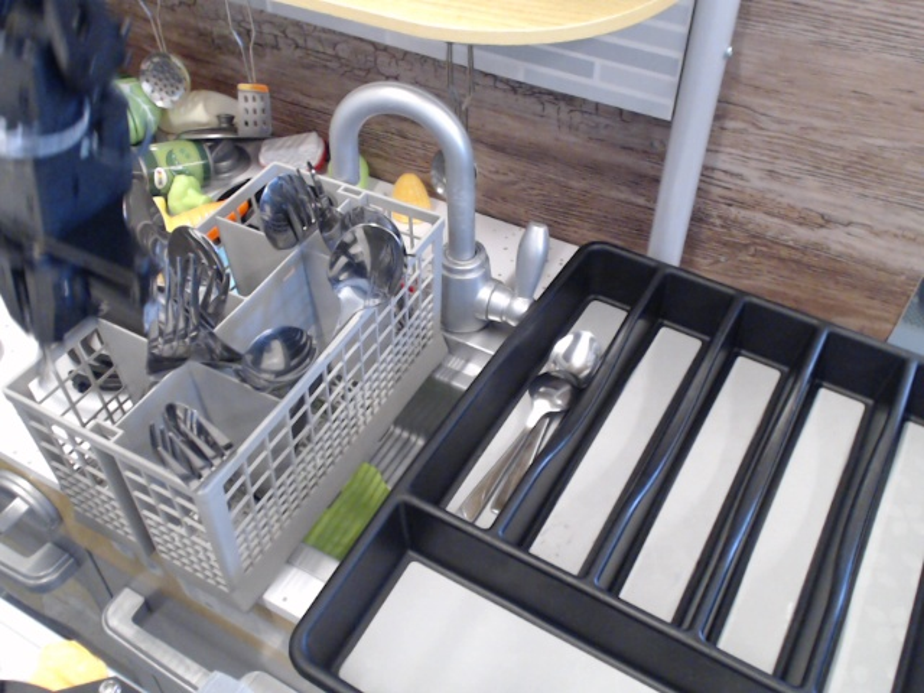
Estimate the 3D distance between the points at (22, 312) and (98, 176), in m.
0.076
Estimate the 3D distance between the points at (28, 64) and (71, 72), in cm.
1.2
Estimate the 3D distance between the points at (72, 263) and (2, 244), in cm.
2.9
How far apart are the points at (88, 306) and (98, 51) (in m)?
0.127
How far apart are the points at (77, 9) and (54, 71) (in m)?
0.025
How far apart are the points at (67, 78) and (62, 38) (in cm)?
2.6
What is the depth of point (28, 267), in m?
0.355
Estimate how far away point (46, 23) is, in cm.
28.2
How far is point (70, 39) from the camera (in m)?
0.269
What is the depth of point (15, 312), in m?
0.367
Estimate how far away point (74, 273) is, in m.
0.341
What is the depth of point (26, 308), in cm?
36.8
